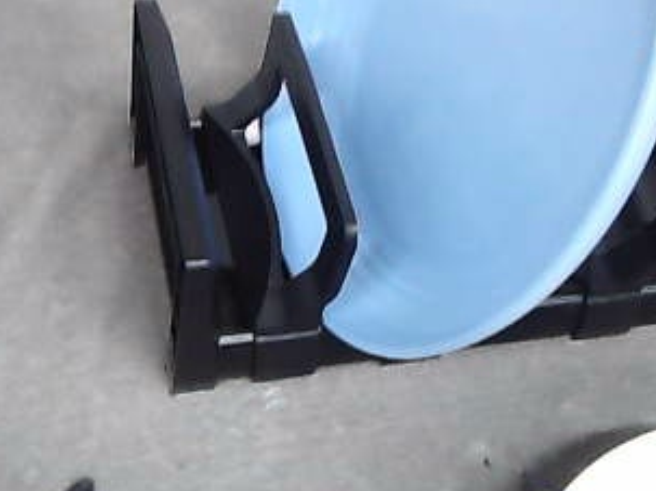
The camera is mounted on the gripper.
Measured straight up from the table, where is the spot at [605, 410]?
Its height is 0.0 cm.
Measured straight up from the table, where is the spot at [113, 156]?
Its height is 0.0 cm.
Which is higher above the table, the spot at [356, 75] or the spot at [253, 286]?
The spot at [356, 75] is higher.
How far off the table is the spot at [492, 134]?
Its height is 9.1 cm.
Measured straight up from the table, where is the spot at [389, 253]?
It's 3.4 cm up.
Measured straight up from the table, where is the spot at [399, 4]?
Its height is 7.9 cm.
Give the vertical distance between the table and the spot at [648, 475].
Its height is 1.6 cm.
